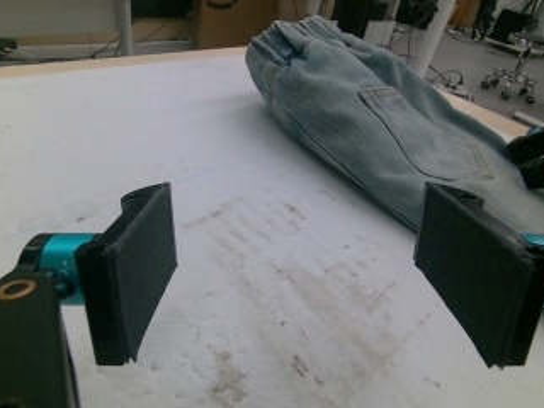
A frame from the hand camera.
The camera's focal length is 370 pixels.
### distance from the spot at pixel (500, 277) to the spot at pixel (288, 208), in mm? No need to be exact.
168 mm

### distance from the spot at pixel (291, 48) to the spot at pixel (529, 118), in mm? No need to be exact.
2803 mm

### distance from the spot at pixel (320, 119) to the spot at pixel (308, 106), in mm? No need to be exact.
14 mm

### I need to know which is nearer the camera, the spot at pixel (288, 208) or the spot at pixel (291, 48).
the spot at pixel (288, 208)

